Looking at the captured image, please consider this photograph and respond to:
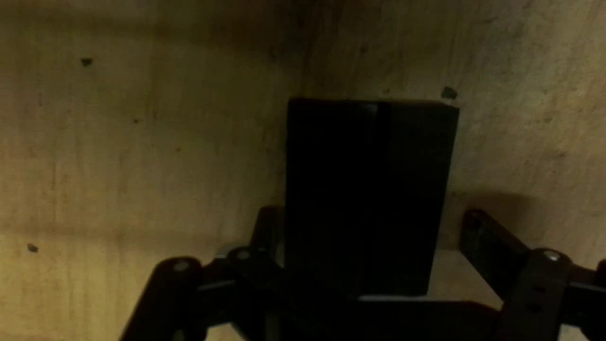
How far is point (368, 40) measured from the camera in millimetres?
132

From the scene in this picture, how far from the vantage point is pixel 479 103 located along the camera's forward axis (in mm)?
140

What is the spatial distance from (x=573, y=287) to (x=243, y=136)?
125mm

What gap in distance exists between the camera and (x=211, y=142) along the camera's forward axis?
14.5 centimetres

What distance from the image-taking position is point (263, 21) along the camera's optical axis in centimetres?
13.0

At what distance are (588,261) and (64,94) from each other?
24.3 centimetres

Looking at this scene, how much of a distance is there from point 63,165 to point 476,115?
0.174 m

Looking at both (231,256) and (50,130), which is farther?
(50,130)

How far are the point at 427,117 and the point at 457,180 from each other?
0.124 ft

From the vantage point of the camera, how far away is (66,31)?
131 millimetres

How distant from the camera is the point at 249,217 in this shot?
15.6 centimetres

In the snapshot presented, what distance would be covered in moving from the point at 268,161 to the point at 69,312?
128 millimetres

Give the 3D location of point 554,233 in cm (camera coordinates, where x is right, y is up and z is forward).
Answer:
(11.4, -2.8, 15.9)

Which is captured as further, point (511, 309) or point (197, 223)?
point (197, 223)

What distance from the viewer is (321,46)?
13.3 centimetres

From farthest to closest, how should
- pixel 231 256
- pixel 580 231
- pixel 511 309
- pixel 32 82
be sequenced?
pixel 580 231 → pixel 32 82 → pixel 231 256 → pixel 511 309

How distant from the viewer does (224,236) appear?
159mm

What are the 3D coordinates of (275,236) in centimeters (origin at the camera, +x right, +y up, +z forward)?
(-1.2, -2.6, 14.5)

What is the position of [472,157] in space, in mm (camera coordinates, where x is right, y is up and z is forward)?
(71, 7, 147)

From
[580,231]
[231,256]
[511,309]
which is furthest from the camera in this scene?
[580,231]

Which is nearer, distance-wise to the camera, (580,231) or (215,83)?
(215,83)

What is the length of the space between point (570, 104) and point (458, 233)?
0.227ft

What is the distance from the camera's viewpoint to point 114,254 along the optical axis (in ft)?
0.533
